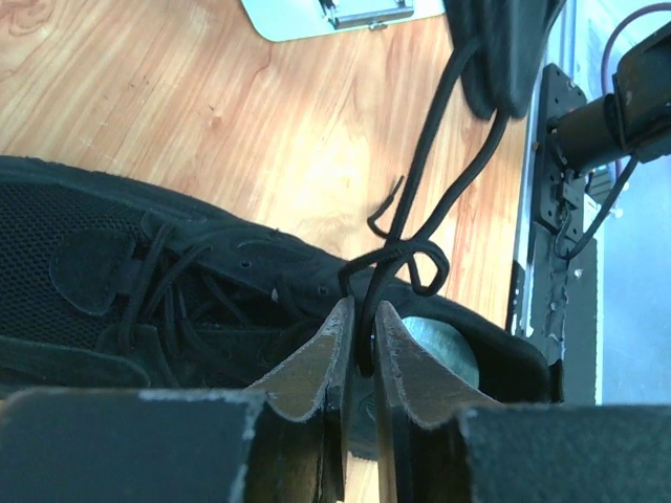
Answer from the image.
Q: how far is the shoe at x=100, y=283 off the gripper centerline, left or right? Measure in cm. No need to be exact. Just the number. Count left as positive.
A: +9
